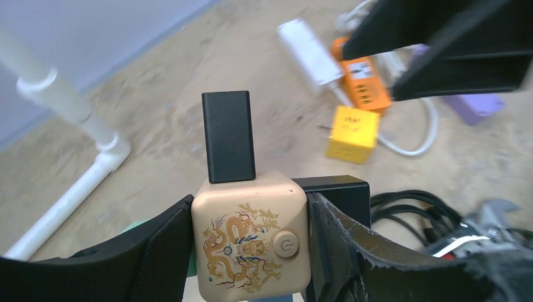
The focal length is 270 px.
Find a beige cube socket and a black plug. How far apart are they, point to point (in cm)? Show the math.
Beige cube socket: at (250, 235), depth: about 12.4 cm
Black plug: at (229, 135), depth: about 14.0 cm
Gap across the image: about 4.8 cm
Depth gap = 14.0 - 12.4 = 1.6 cm
Total distance = sqrt(gap across the image^2 + depth gap^2) = sqrt(4.8^2 + 1.6^2) = 5.1 cm
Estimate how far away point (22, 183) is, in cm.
41.7
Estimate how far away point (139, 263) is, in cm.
7.8
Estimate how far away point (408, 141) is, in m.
0.42
